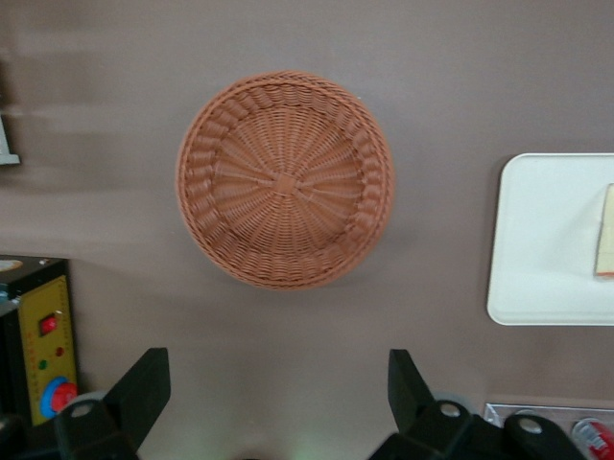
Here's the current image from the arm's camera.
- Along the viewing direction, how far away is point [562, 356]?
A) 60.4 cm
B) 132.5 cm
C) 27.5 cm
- A
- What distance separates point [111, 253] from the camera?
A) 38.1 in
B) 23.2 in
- B
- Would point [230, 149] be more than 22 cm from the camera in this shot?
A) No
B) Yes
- B
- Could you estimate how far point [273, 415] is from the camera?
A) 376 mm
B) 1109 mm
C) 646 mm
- C
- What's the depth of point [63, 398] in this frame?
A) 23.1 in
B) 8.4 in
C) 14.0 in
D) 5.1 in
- A
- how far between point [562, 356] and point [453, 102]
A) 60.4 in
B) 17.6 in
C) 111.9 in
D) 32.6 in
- B
